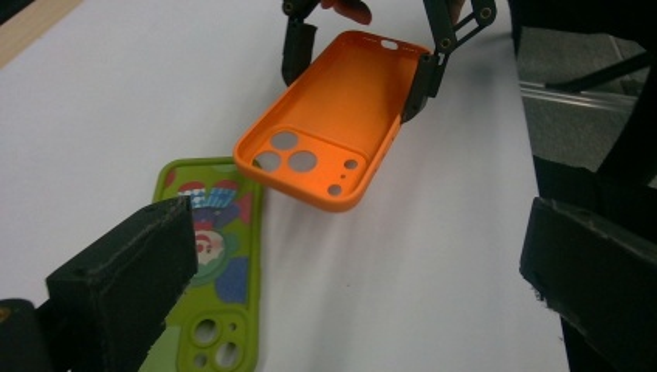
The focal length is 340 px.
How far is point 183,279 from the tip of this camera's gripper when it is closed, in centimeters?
5.7

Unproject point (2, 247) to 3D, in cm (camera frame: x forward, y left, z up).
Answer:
(22.4, 21.8, -4.1)

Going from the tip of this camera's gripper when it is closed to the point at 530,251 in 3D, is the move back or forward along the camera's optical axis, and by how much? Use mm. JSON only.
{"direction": "back", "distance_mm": 31}

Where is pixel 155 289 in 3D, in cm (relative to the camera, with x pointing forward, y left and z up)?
(6.9, 3.6, -2.1)

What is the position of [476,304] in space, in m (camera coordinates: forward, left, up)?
(0.210, -0.093, -0.074)

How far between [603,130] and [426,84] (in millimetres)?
1511

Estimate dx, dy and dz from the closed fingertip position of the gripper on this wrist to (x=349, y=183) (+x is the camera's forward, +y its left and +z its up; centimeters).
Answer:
(7.2, -0.2, 0.9)

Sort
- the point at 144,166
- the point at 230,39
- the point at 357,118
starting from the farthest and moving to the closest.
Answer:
the point at 230,39 → the point at 144,166 → the point at 357,118

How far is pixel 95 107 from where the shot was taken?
29.8cm

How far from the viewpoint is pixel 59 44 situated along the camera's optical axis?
1.142 ft

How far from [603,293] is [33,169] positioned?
34.6 cm

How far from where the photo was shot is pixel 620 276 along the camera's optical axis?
2.44 inches

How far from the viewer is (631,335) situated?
61mm

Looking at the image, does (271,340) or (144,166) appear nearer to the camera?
(271,340)

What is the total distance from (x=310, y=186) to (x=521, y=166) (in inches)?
7.52

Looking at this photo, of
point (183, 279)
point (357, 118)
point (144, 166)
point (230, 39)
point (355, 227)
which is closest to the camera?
point (183, 279)

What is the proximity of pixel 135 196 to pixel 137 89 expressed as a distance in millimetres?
124

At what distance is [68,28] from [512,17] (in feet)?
1.658

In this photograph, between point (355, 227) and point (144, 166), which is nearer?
point (355, 227)

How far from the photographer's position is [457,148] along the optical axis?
282 millimetres

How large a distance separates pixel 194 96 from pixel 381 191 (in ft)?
0.633

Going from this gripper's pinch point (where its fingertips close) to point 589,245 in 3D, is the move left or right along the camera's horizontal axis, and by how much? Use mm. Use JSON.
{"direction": "right", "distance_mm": 43}

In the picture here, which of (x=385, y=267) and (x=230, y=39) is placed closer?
(x=385, y=267)

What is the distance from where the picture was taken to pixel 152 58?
1.111 ft

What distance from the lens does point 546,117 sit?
1331 mm

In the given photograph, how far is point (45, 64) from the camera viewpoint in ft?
1.083

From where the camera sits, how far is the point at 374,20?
0.384 m
